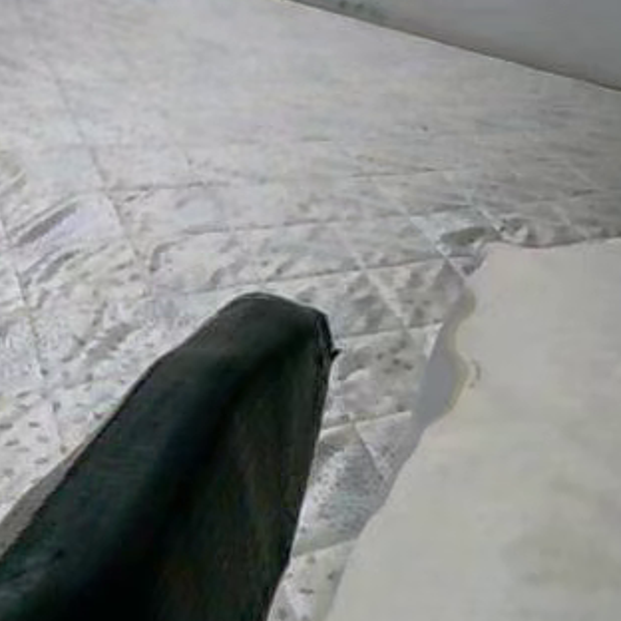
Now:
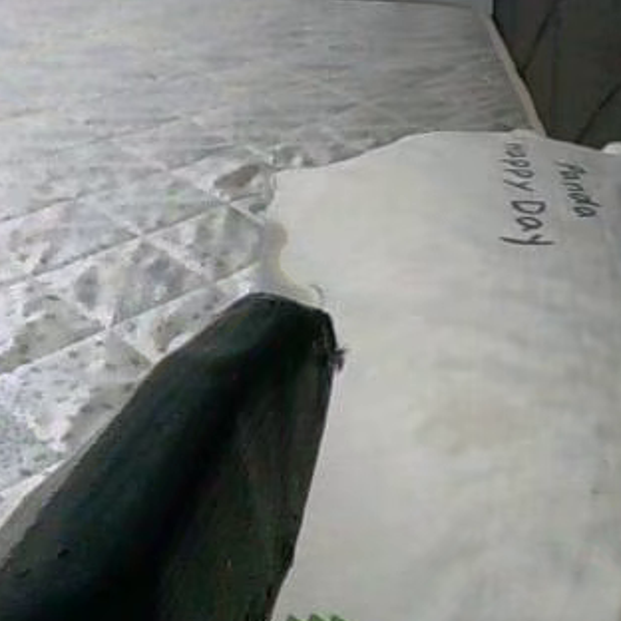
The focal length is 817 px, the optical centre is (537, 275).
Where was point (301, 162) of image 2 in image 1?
[525, 234]
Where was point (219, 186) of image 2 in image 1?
[444, 240]
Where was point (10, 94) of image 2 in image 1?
[308, 121]
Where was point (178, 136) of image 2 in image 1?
[426, 186]
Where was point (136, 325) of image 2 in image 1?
hidden
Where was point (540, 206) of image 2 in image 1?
out of view
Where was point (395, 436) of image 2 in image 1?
[486, 542]
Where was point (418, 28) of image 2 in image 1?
out of view
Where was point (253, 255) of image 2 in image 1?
[447, 314]
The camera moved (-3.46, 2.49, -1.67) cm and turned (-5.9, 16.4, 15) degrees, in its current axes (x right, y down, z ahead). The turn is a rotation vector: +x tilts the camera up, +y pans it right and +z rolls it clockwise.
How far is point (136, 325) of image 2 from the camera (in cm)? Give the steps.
Match in image 1: hidden, so can't triangulate
Depth by eye ≈ 63.4 cm
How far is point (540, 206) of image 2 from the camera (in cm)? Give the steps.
Match in image 1: out of view, so can't triangulate
Depth by eye ≈ 52.6 cm
